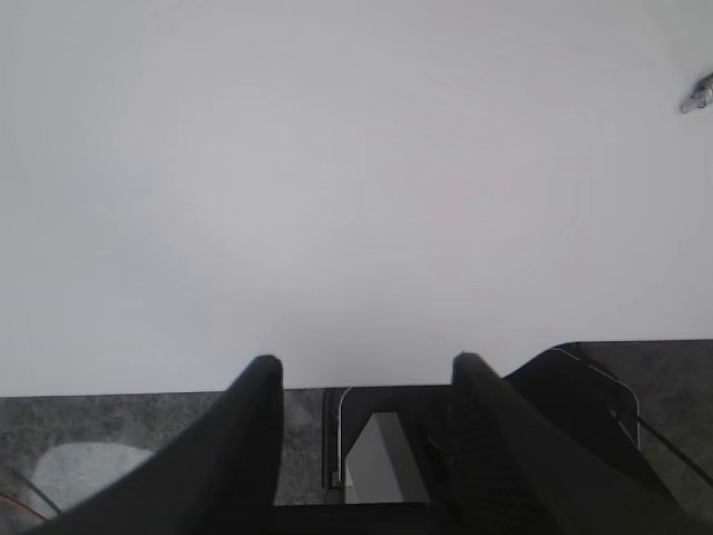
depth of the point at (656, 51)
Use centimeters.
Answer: Seen from the camera, the point at (656, 51) lies at a depth of 34.2 cm.
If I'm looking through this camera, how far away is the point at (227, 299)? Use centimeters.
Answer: The z-distance from the camera to the point at (227, 299) is 31.9 cm.
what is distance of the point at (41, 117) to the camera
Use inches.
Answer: In this image, the depth of the point at (41, 117) is roughly 12.3 in.
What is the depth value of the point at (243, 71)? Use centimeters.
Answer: Along the camera's viewing axis, the point at (243, 71) is 32.3 cm out.
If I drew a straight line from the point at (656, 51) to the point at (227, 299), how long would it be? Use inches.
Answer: The segment joining the point at (656, 51) and the point at (227, 299) has a length of 11.9 in.
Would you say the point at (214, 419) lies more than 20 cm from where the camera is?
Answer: Nope.
